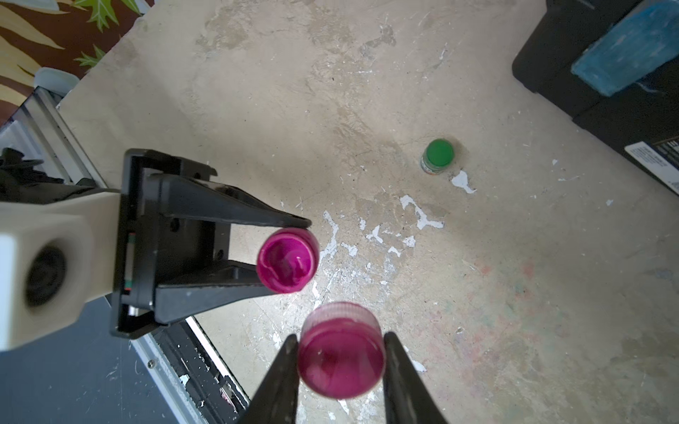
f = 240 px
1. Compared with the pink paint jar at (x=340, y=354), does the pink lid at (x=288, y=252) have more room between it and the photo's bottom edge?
yes
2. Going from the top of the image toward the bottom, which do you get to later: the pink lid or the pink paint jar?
the pink paint jar
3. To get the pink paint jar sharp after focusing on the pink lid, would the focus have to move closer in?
yes
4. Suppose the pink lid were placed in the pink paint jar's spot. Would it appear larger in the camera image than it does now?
yes
